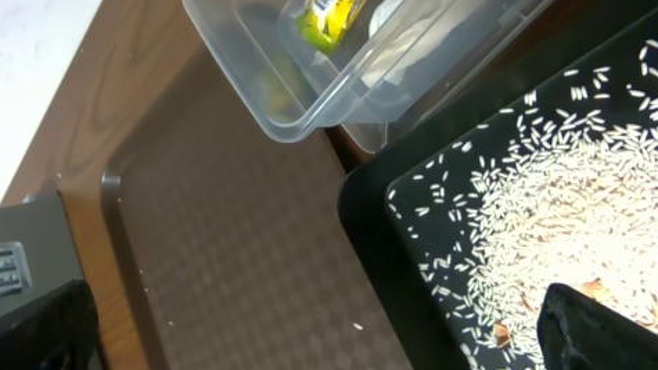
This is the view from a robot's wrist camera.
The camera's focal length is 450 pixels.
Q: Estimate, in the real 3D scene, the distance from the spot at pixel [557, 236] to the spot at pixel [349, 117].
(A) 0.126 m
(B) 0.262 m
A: (A) 0.126 m
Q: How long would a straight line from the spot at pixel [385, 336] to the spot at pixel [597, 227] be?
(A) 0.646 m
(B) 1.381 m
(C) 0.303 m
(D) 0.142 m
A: (D) 0.142 m
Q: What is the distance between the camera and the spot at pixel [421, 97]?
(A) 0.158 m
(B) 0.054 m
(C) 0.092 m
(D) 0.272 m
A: (D) 0.272 m
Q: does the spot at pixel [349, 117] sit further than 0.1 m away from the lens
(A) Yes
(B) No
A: (A) Yes
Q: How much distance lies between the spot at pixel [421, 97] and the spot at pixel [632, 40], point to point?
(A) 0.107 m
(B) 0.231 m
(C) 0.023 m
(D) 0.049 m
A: (A) 0.107 m
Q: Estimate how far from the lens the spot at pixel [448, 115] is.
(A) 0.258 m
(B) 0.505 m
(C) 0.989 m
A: (A) 0.258 m
